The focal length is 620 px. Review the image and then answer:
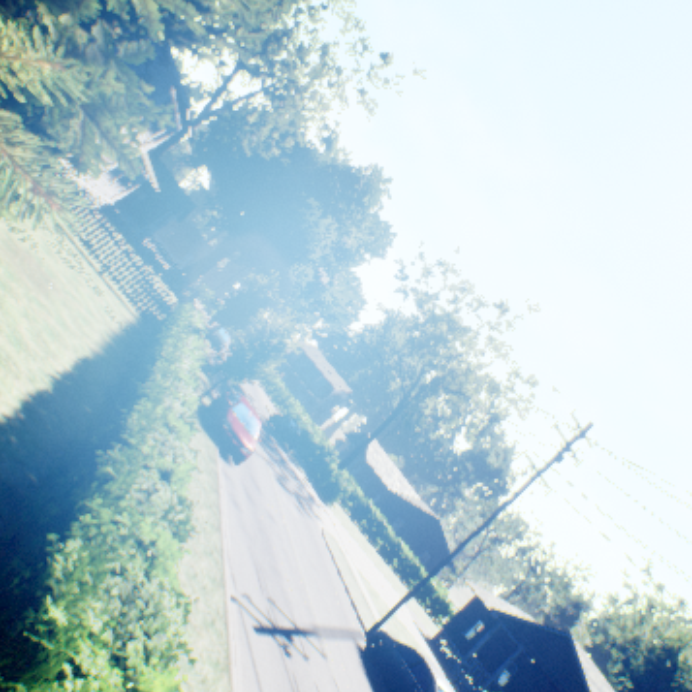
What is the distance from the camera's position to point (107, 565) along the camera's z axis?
5.07 m

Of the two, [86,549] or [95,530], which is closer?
[86,549]

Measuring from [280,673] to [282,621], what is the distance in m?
2.63

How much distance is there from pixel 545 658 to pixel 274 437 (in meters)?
22.8

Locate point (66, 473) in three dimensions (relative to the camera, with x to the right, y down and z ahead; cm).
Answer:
(-345, 153, 824)

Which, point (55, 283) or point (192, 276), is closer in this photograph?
point (55, 283)

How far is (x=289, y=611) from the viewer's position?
664 inches

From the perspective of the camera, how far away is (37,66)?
242 cm

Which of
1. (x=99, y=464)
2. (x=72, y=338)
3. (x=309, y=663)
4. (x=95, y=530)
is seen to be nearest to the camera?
(x=95, y=530)

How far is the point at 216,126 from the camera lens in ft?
206

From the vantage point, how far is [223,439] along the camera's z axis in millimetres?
23631

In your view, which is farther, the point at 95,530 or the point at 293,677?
the point at 293,677

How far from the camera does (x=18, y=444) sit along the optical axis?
378 inches

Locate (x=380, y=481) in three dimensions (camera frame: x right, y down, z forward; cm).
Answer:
(430, 1521, 7409)

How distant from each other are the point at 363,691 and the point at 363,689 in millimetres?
165

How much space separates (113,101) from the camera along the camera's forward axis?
15.1 ft

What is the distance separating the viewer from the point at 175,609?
5256 mm

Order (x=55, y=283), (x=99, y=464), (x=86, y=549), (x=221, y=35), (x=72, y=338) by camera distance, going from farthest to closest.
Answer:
(x=55, y=283), (x=72, y=338), (x=221, y=35), (x=99, y=464), (x=86, y=549)

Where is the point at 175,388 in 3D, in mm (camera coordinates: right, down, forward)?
(-3490, 789, 13330)

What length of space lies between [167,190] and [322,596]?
150 ft

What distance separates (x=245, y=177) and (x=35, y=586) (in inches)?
2548

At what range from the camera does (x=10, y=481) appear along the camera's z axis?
8703 mm

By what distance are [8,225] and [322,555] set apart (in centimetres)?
1835
